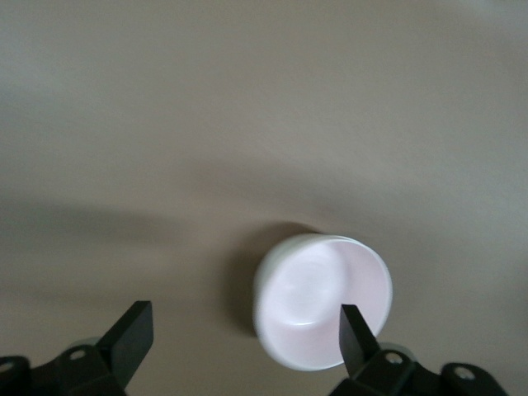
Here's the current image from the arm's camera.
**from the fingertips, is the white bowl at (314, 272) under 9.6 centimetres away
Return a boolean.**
False

